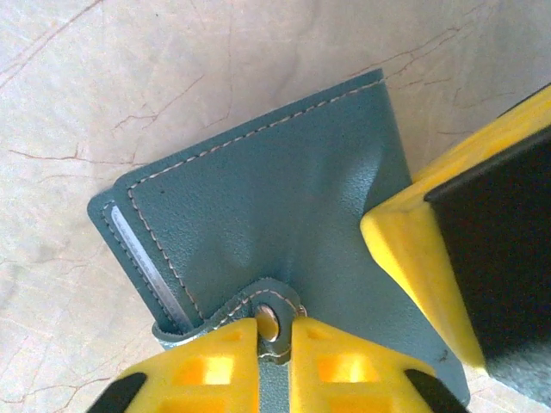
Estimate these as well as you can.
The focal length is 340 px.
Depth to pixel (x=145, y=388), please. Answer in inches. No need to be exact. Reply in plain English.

The camera sees pixel (x=145, y=388) at a depth of 2 inches.

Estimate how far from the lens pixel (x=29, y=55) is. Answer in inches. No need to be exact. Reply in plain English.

Measured from the camera, pixel (x=29, y=55) is 3 inches away.

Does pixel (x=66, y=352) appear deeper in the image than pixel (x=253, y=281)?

yes

